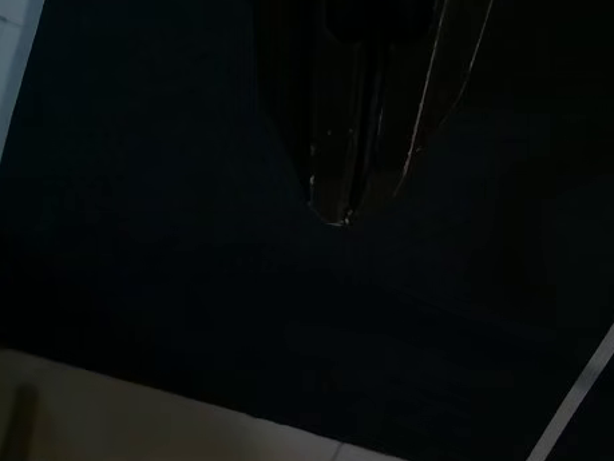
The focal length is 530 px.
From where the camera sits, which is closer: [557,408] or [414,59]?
[414,59]

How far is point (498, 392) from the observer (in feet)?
2.857

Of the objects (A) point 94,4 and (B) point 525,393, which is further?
(B) point 525,393

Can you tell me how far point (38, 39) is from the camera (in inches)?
25.31

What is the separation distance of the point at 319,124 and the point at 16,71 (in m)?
0.689

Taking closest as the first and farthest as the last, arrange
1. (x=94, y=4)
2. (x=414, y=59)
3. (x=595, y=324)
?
(x=414, y=59) → (x=94, y=4) → (x=595, y=324)

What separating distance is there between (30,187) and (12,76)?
5.28 inches

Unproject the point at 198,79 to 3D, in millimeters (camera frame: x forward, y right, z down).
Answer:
(678, -135, -186)

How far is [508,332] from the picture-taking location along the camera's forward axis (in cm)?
84.6

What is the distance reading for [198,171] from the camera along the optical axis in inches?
27.82

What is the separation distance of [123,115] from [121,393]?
41.1cm

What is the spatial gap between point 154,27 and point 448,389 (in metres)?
0.682

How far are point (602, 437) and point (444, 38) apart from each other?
108.0cm

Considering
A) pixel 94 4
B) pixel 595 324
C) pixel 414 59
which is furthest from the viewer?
pixel 595 324

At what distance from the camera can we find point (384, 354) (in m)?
0.825

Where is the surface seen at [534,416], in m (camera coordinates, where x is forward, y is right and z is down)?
(0.895, 0.392, 0.321)

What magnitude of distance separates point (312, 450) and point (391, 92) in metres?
0.860

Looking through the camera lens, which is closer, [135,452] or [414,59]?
[414,59]

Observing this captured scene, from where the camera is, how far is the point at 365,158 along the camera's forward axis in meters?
0.083

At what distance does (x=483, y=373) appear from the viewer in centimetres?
85.8

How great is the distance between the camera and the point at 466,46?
2.77 inches

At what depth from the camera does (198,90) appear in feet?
2.235

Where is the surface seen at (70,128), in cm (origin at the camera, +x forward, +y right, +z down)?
(67.0, -29.5, -12.5)
